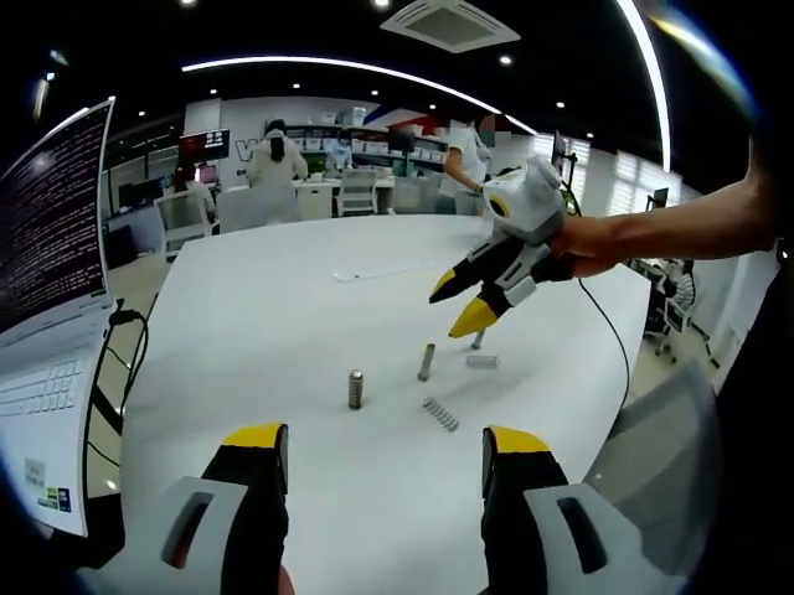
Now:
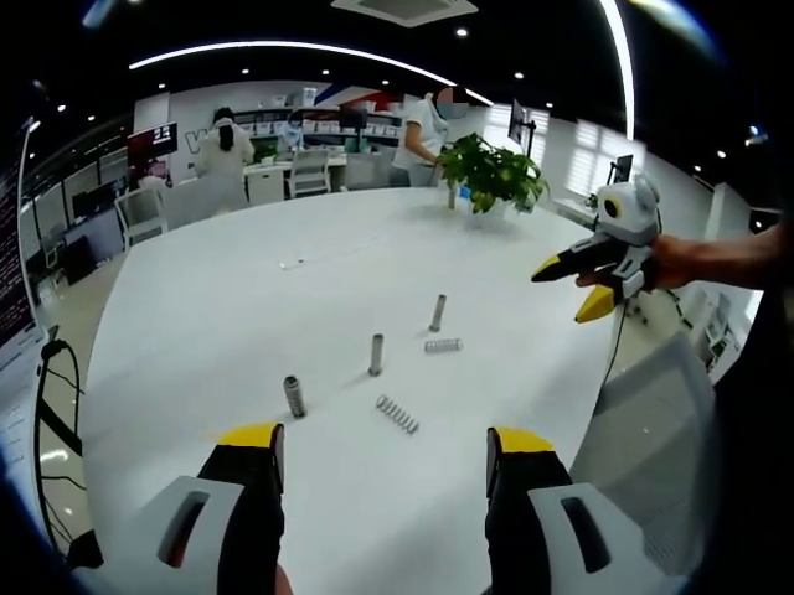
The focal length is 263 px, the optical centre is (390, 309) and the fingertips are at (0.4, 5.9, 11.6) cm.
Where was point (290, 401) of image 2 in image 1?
[351, 393]
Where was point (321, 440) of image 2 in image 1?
[371, 432]
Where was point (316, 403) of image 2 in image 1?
[371, 398]
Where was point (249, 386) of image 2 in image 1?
[308, 379]
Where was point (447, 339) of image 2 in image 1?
[486, 355]
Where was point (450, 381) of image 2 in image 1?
[488, 391]
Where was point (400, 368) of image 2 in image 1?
[445, 376]
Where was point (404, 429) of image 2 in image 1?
[445, 427]
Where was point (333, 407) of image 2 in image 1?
[385, 403]
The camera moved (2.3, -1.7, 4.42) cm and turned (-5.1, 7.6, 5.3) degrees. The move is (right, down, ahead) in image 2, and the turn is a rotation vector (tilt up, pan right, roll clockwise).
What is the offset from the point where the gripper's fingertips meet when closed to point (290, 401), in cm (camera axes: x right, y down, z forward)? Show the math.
Match in image 1: (351, 393)
Lens distortion: too large to triangulate
Depth ≈ 22.8 cm
Right of the camera ≈ -9.5 cm
Down from the camera ≈ 8.8 cm
Offset = (right, down, depth) - fingertips = (-9.5, 8.8, 22.8) - (0.4, 5.9, 11.6) = (-9.9, 2.9, 11.2) cm
Between the fingers? no
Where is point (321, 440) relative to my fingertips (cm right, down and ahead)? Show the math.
Match in image 1: (371, 432)
Lens distortion: too large to triangulate
Depth ≈ 23.1 cm
Right of the camera ≈ -6.8 cm
Down from the camera ≈ 13.0 cm
Offset = (right, down, depth) - fingertips = (-6.8, 13.0, 23.1) - (0.4, 5.9, 11.6) = (-7.2, 7.1, 11.5) cm
Between the fingers? no
